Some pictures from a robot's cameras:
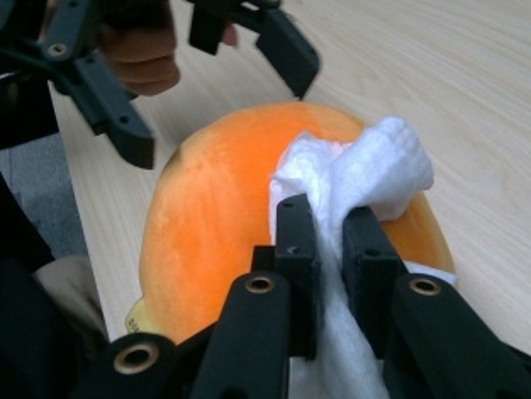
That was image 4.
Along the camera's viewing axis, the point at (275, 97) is 317mm out.
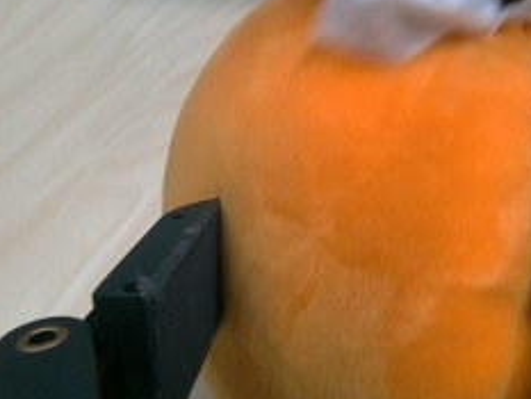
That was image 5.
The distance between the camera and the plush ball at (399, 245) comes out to 74mm.
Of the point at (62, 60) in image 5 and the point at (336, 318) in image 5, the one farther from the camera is the point at (62, 60) in image 5.
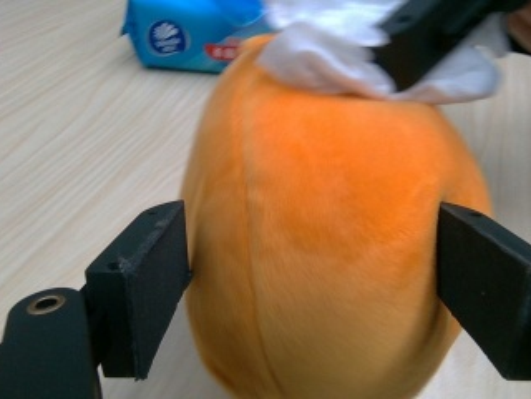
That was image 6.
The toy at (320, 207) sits 93mm from the camera.
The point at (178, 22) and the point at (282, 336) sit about 272mm from each other.
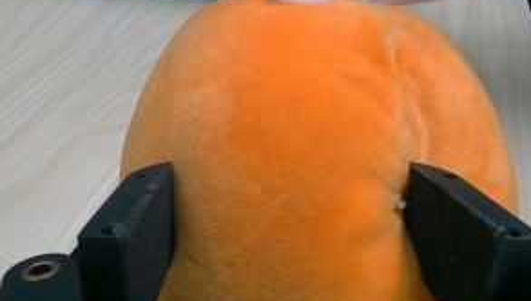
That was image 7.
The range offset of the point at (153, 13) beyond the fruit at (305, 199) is 204mm.
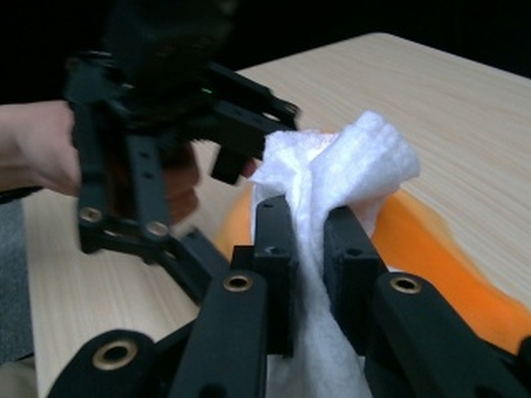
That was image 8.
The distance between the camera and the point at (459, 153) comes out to 355mm.
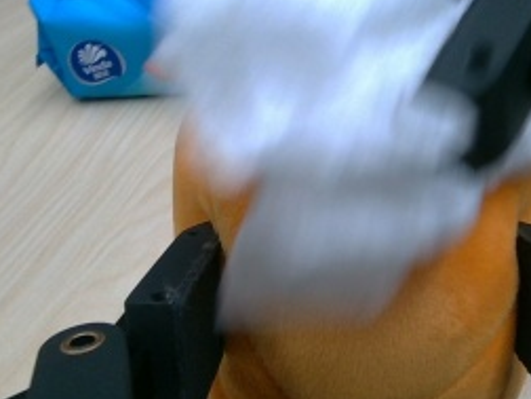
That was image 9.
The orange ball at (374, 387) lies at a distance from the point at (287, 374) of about 15mm.
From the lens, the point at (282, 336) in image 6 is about 91mm away.
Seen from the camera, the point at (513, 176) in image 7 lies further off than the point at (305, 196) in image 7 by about 21mm.
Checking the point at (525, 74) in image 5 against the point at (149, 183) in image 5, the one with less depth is the point at (525, 74) in image 5.
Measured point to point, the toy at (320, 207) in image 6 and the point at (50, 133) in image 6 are 244mm apart.
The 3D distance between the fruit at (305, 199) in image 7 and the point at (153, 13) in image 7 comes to 249mm.
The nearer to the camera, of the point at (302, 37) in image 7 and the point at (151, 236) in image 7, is the point at (151, 236) in image 7.
